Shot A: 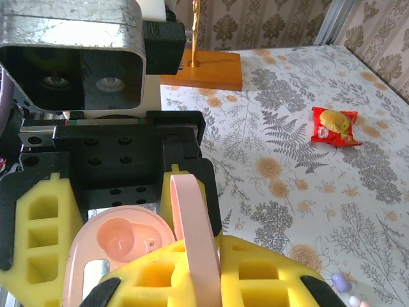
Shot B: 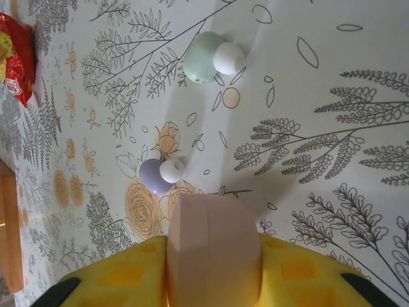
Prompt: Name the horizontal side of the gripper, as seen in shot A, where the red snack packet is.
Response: Right

